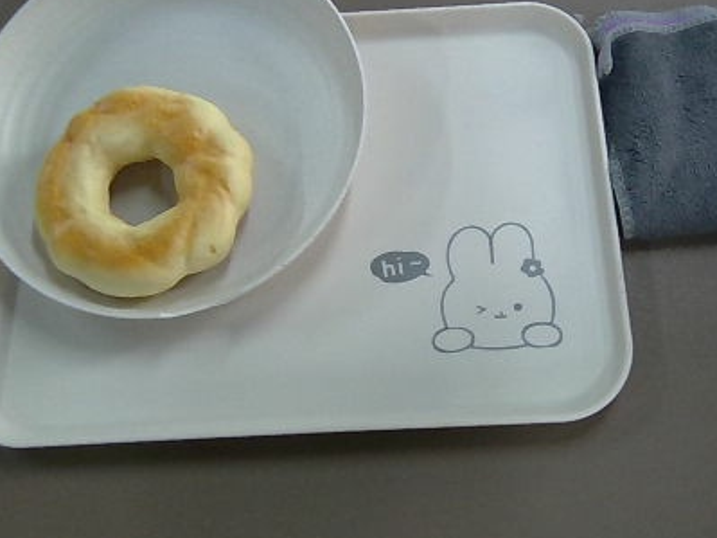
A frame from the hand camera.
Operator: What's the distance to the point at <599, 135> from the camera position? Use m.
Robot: Around 0.398 meters
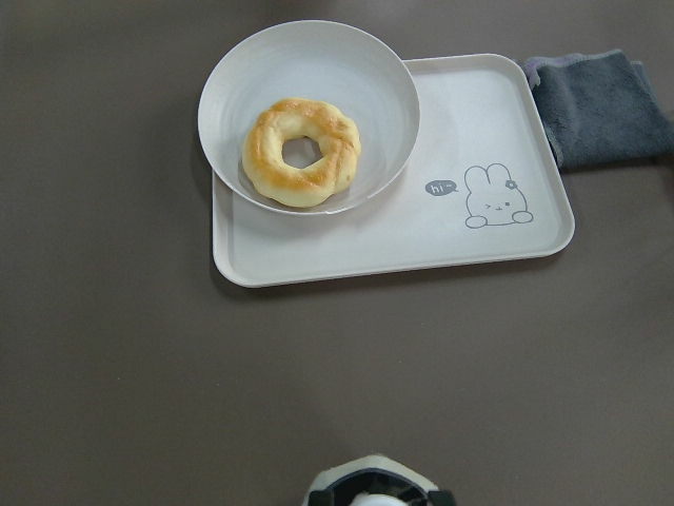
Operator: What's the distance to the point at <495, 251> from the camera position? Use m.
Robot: Around 0.413 meters
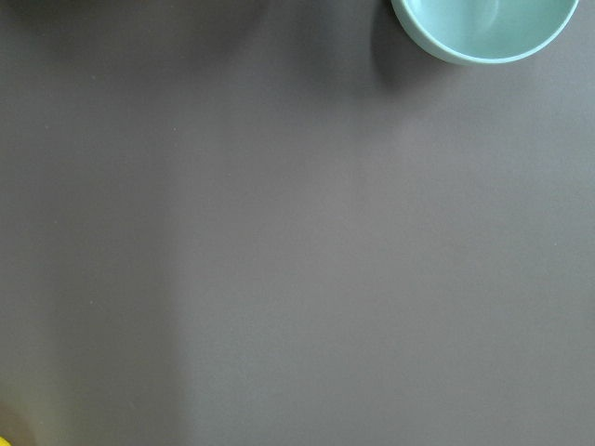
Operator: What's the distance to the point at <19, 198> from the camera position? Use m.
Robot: Around 0.310 meters
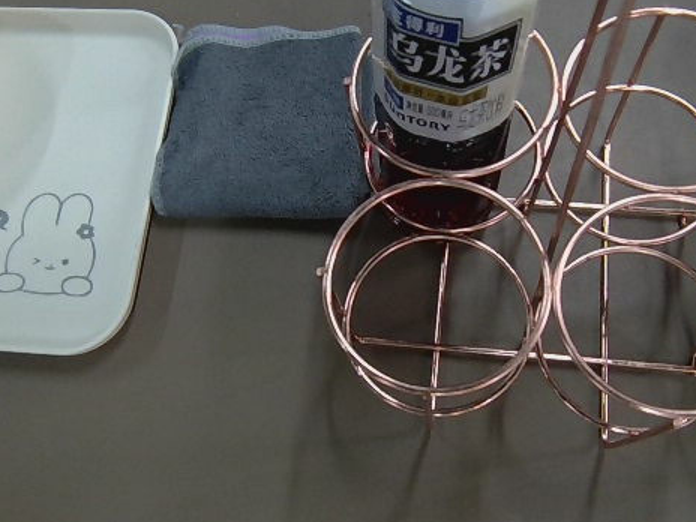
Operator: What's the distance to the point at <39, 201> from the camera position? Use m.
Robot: Around 0.425 meters
